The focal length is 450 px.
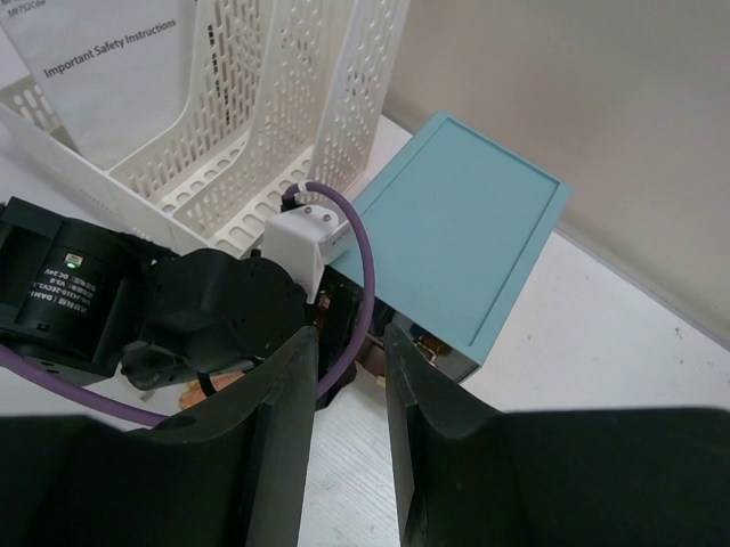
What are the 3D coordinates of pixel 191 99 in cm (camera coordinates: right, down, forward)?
(-19.0, -19.1, 48.2)

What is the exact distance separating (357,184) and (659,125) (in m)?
0.349

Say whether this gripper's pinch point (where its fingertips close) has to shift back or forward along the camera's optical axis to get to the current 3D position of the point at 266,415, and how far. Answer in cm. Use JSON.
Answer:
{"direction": "back", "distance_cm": 7.0}

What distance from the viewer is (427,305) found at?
0.355m

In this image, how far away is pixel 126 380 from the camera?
425mm

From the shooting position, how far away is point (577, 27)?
46.0 centimetres

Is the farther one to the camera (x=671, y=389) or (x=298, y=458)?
(x=671, y=389)

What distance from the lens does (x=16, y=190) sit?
503 mm

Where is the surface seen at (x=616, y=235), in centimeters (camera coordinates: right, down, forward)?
(33.1, -5.5, 59.4)

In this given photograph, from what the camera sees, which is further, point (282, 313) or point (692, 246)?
point (692, 246)

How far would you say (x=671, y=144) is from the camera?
0.478m

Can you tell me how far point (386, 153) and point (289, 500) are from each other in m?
0.585

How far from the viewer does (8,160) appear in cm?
52.2

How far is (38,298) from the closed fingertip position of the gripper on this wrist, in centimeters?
16.6

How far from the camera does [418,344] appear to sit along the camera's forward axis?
365 millimetres

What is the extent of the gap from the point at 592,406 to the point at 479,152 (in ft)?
1.007

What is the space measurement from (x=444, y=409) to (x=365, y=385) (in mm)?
396

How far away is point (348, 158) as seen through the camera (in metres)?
0.522

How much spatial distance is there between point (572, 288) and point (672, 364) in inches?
5.79

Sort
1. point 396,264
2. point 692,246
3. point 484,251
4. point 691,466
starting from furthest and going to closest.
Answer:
point 692,246 → point 484,251 → point 396,264 → point 691,466

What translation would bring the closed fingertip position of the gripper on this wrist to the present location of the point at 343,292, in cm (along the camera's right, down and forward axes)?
(-1.3, -0.7, 20.1)

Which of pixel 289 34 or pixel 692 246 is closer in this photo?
pixel 289 34

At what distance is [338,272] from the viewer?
0.356m

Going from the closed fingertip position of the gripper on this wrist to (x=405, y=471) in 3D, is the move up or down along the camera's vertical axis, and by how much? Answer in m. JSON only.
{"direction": "down", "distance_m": 0.017}

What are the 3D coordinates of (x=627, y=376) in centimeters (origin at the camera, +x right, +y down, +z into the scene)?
(30.6, 11.8, 52.5)

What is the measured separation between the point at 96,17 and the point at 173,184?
18.7 cm

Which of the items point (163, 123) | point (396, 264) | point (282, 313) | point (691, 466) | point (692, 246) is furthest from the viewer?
point (692, 246)
